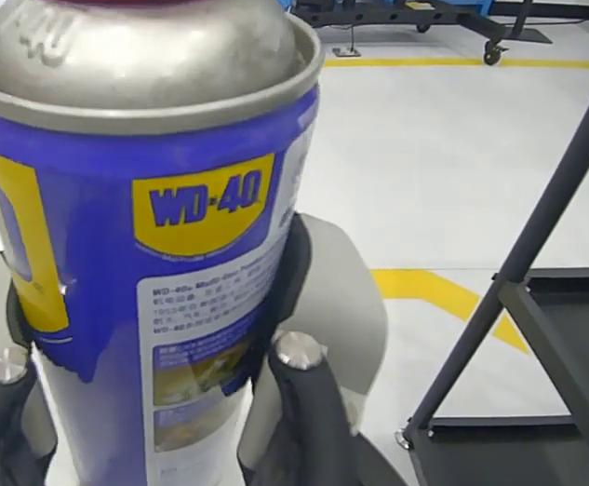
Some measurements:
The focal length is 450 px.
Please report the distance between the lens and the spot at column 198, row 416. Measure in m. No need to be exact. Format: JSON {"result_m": 0.10}
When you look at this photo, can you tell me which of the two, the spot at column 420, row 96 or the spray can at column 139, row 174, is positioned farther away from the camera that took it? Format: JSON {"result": "spot at column 420, row 96"}
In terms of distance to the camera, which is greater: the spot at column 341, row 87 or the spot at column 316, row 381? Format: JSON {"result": "spot at column 341, row 87"}
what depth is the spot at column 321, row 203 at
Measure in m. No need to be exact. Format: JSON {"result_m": 1.42}
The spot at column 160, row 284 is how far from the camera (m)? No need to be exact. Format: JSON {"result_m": 0.08}
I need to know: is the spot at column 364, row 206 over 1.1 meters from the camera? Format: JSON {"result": true}
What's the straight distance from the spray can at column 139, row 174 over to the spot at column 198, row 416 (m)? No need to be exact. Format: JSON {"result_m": 0.07}
